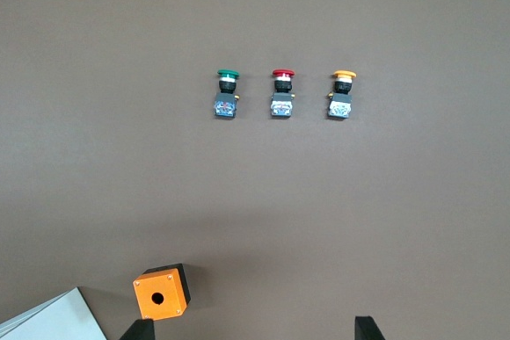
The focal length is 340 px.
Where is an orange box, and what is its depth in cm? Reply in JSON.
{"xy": [161, 288], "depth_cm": 59.5}
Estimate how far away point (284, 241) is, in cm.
64.8
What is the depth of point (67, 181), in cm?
63.4
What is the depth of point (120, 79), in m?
0.61
